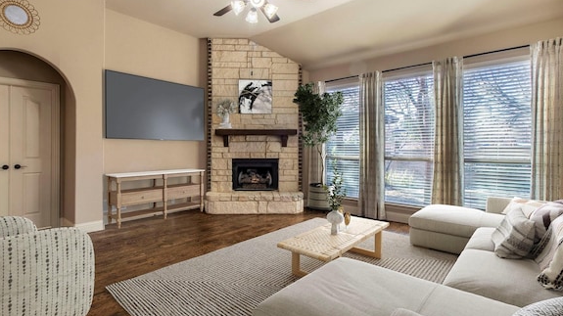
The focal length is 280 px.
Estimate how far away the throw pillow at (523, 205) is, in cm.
251.8
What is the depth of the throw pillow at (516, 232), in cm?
193.4
